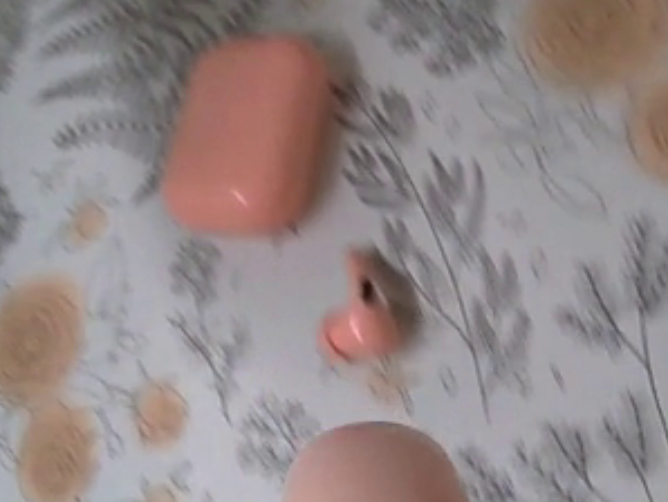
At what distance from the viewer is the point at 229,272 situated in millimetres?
258

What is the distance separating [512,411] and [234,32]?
155mm

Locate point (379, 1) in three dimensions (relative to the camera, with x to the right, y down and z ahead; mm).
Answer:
(14, -74, 270)

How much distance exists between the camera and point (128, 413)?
0.256 m

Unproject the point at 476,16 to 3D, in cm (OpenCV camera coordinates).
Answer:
(4.1, -6.6, 25.3)

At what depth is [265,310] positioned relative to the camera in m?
0.249

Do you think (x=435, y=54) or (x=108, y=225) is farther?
(x=108, y=225)

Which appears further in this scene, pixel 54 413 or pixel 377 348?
pixel 54 413

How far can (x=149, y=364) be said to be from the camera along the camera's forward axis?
25.9 centimetres

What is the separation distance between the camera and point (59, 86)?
0.317 metres

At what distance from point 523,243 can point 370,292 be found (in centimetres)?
4.1

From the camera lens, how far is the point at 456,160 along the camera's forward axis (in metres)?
0.240

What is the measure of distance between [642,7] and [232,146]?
0.378ft

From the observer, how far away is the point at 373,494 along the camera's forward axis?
3.24 inches

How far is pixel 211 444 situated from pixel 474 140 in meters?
0.110

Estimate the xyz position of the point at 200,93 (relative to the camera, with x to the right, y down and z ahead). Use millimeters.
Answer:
(-38, -45, 259)

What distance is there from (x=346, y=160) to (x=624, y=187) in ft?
0.259

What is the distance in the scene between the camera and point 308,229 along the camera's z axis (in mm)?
252

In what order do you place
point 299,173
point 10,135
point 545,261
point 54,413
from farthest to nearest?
point 10,135, point 54,413, point 299,173, point 545,261

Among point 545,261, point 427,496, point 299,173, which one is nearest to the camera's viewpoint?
point 427,496

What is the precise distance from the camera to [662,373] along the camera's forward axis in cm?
19.7

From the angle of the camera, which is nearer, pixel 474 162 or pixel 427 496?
pixel 427 496

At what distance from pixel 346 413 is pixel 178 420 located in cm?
5.2
